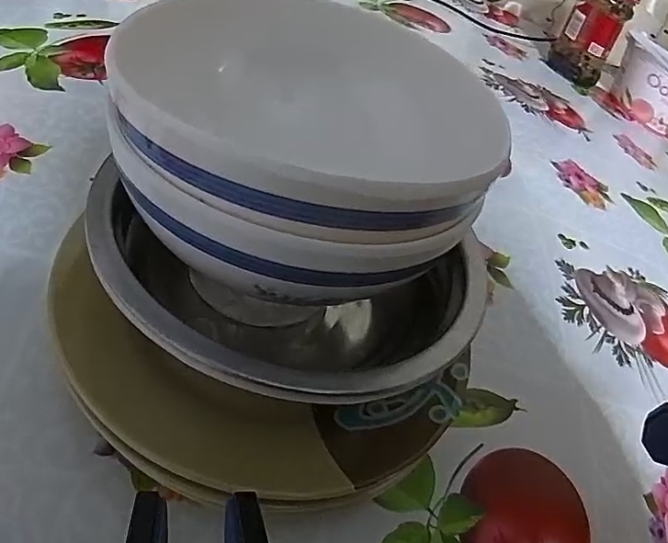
Q: How far is the surface at (312, 459) located from the surface at (442, 18), in cm? No need to be exact. Return JSON.
A: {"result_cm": 55}
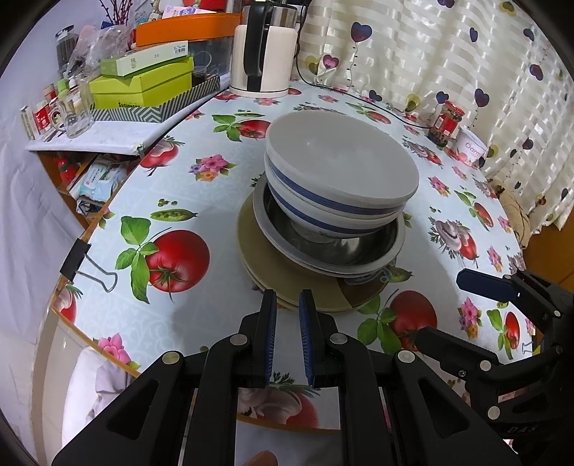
Q: How far is the surface at (342, 325) located from the surface at (266, 210), in cm? No need to be exact. Return JSON.
A: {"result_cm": 12}
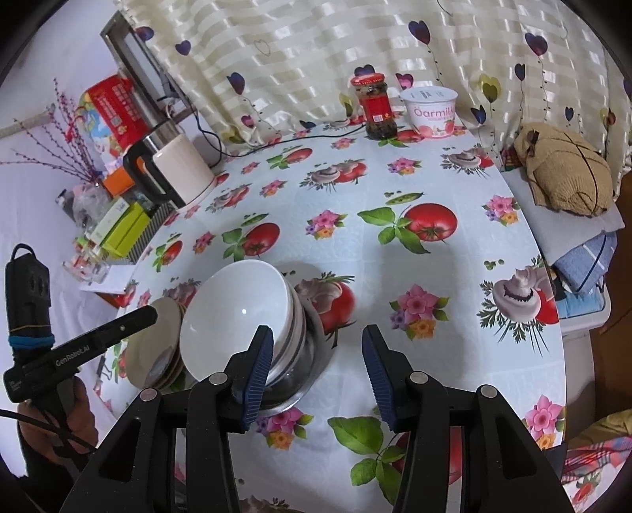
Q: How far is the surface at (296, 302) located from the surface at (245, 130), in cm? No need to be exact. Return JSON.
A: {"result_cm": 63}
